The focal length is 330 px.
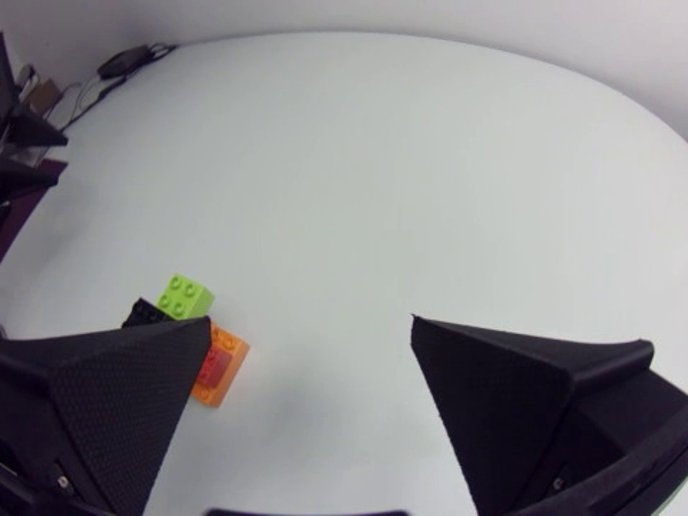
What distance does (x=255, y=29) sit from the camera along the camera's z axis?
67.5 cm

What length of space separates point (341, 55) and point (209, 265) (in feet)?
1.516

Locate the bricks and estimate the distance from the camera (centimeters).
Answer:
(184, 297), 21.1 centimeters

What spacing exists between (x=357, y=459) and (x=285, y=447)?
2.18 inches

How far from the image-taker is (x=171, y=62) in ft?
2.352

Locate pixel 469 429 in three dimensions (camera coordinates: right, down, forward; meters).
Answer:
(0.036, 0.048, 0.077)

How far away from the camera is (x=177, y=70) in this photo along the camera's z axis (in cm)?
65.6

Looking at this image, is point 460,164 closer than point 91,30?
Yes

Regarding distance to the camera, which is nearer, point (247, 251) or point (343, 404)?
point (343, 404)

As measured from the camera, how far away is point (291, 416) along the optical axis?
9.16 inches

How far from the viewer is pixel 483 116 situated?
0.383 m

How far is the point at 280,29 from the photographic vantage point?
0.658 metres

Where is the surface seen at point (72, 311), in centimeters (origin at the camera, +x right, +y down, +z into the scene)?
(-34.9, 7.6, 31.2)

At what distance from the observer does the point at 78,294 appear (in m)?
0.325

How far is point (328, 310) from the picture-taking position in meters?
0.276

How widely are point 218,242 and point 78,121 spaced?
83.0cm

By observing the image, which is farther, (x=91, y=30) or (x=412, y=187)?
(x=91, y=30)

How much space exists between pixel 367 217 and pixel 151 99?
0.621m
